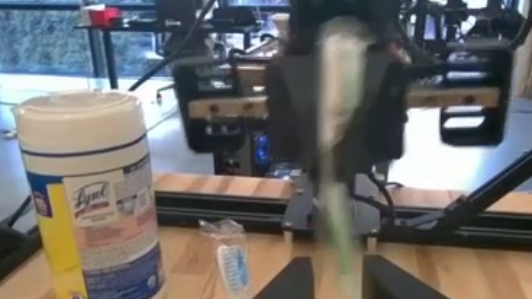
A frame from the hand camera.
State the distance between the gripper fingertips and the blue label located at x=123, y=286.
39.0 cm.
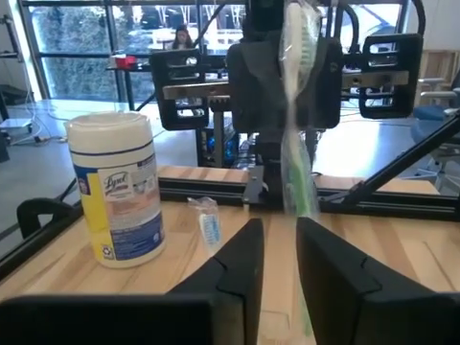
State the distance between the gripper fingertips and the blue label located at x=138, y=240.
39.2 cm.
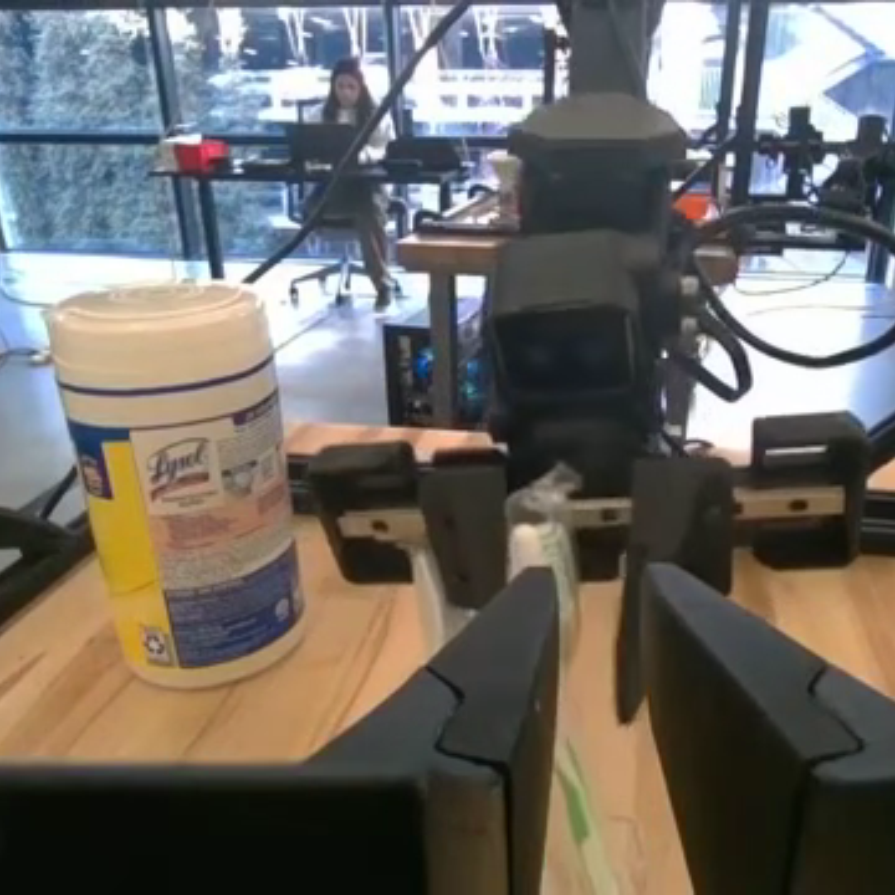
State the distance between the gripper fingertips and the blue label located at x=232, y=617.
39.0 cm.
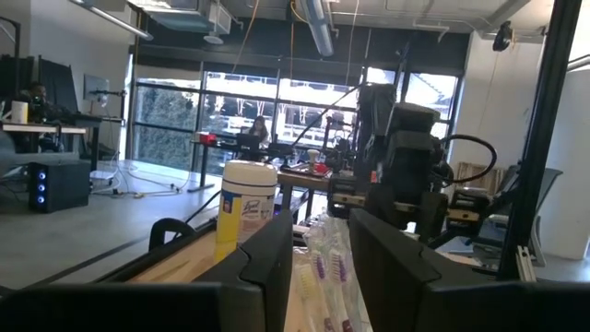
State the distance between the gripper fingertips and the blue-bristled toothbrush located at x=338, y=275.
17.7 cm.
